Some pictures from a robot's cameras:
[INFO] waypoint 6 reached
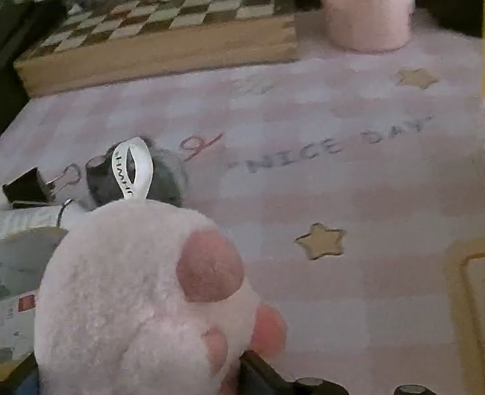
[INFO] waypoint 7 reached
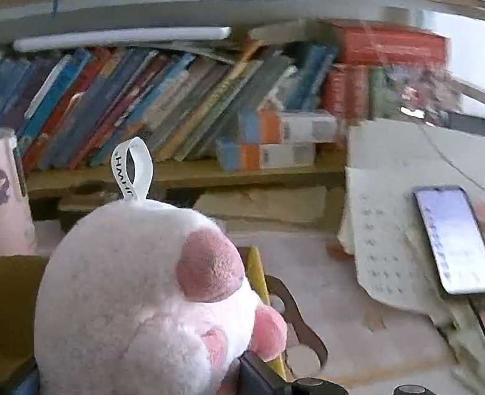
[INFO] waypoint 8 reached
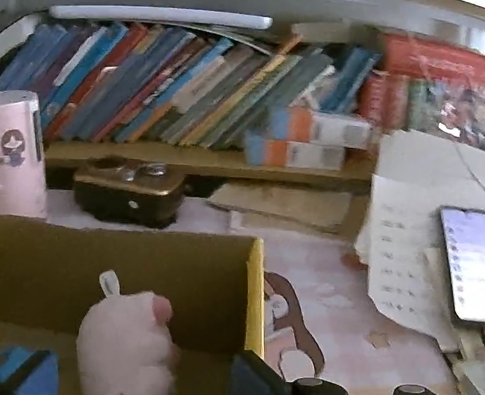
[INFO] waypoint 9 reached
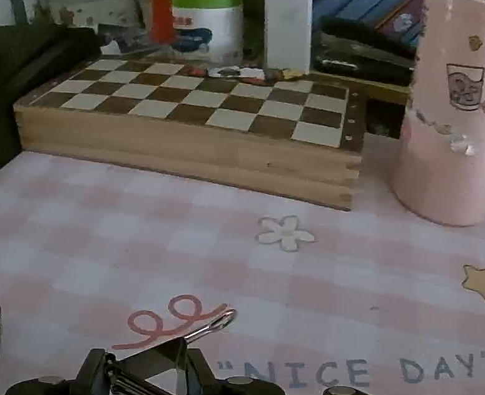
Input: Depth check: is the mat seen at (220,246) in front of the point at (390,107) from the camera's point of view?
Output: Yes.
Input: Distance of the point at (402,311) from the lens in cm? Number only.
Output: 25.2
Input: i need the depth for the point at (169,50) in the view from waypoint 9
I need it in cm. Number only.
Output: 50.2
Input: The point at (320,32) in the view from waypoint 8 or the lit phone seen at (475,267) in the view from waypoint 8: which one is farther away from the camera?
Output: point at (320,32) in the view from waypoint 8
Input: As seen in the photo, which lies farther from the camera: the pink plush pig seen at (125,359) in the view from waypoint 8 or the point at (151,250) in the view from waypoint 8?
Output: point at (151,250) in the view from waypoint 8
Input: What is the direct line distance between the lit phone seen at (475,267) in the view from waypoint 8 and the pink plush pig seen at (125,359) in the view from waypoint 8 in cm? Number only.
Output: 37.2
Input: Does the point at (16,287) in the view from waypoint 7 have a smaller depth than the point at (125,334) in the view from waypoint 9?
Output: No.
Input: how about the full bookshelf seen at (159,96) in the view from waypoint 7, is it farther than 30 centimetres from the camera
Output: Yes.
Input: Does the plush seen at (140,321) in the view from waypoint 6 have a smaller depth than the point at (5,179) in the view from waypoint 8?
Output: Yes.
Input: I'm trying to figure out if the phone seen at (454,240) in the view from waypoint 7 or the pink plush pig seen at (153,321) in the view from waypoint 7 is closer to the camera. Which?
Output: pink plush pig
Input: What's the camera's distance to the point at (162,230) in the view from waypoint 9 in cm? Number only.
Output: 29.7
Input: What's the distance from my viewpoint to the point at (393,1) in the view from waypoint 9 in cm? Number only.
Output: 44.8
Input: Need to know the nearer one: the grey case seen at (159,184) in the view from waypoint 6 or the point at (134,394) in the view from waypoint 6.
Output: point at (134,394) in the view from waypoint 6
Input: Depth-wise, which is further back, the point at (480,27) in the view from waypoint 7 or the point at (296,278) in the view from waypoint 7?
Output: point at (480,27) in the view from waypoint 7
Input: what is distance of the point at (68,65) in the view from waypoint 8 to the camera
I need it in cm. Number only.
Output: 64.9
